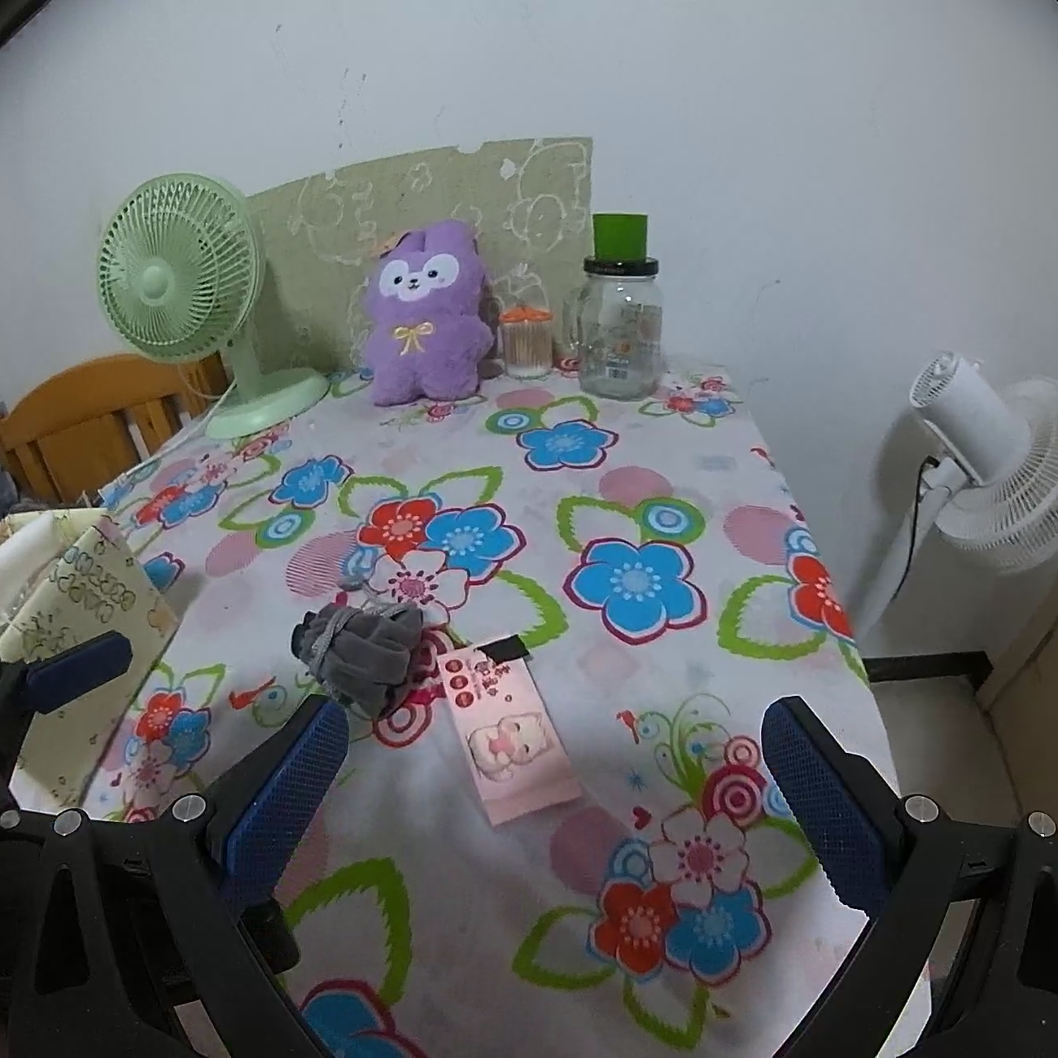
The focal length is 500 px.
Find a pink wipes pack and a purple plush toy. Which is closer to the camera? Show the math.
Pink wipes pack: pixel (518, 762), depth ≈ 19.4 cm
Purple plush toy: pixel (428, 343), depth ≈ 46.1 cm
Depths: 19.4 < 46.1
Closer: pink wipes pack
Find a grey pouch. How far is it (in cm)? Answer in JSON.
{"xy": [356, 652], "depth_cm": 21.1}
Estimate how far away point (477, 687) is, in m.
0.222
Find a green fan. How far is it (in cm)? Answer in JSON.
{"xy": [180, 262], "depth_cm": 31.3}
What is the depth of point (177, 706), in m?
0.216
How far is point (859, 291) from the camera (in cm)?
48.2
